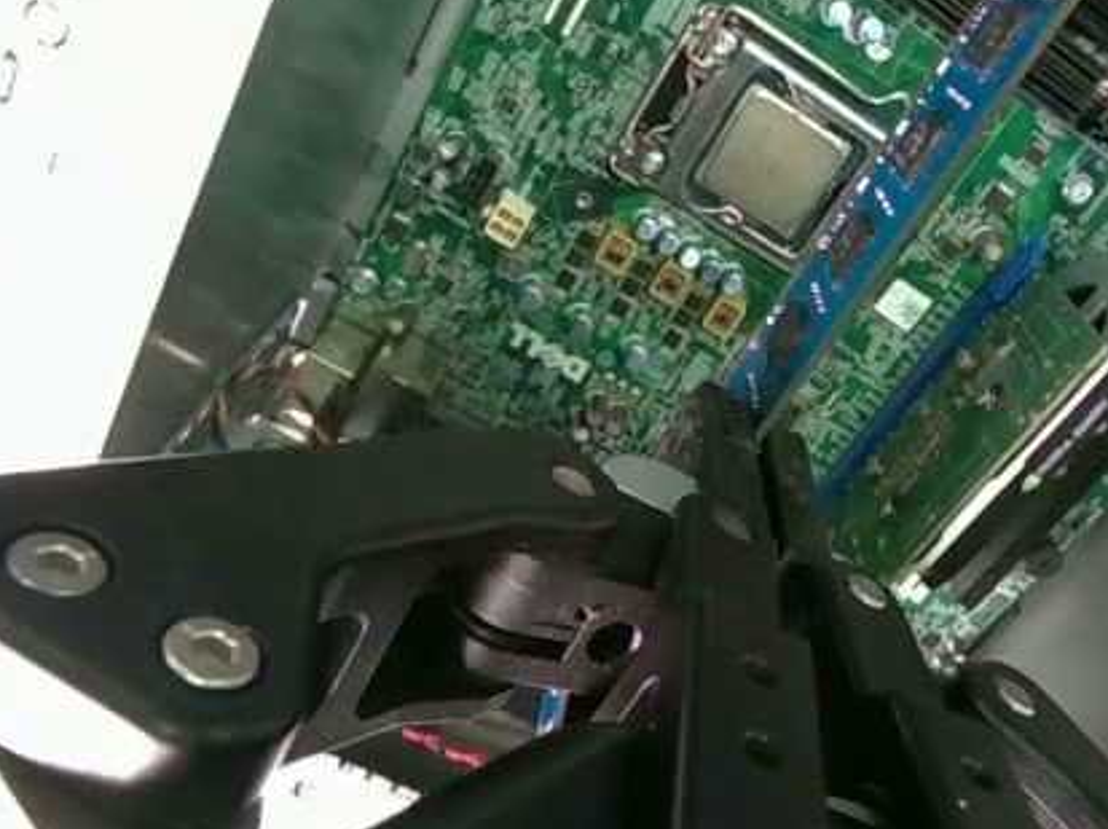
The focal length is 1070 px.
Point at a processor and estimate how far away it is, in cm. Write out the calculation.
Location: (773, 151)
Endpoints: (720, 133), (827, 200)
Size in the image = sqrt((827 - 720)^2 + (200 - 133)^2) = 126 px
Actual size: about 3.5 cm
Distance from the camera = focal length * actual size / size in the image = 1070 * 3.5 / 126 = 29.7 cm
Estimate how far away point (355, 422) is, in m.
0.29
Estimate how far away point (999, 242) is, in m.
0.30
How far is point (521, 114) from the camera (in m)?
0.29
